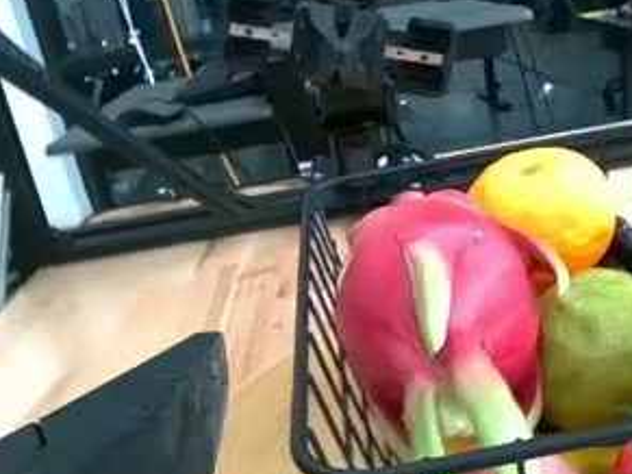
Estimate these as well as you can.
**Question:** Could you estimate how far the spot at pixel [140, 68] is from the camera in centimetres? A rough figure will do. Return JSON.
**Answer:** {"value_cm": 380}

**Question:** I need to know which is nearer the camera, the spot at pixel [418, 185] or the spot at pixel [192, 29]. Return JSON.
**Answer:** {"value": "spot at pixel [418, 185]"}

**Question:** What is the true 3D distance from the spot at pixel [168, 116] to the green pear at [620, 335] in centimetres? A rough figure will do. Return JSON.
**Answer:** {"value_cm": 96}

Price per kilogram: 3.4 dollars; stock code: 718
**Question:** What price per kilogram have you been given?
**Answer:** 3.4 dollars

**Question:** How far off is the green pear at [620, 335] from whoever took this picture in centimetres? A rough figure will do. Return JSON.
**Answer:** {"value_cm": 28}

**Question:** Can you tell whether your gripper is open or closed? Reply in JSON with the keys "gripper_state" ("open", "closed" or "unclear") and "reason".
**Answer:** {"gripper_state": "unclear", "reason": "Only one dark finger-like part shows at the lower left edge, so the gap between the fingers can't be seen."}

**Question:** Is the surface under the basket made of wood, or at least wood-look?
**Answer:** Yes, it looks like wood.

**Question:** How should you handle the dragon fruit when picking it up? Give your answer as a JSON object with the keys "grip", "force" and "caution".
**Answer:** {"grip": "around the rounded body, not by the leafy scales", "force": "gentle", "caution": "lift it straight up so it clears the rim and doesn't knock the fruit beside it"}

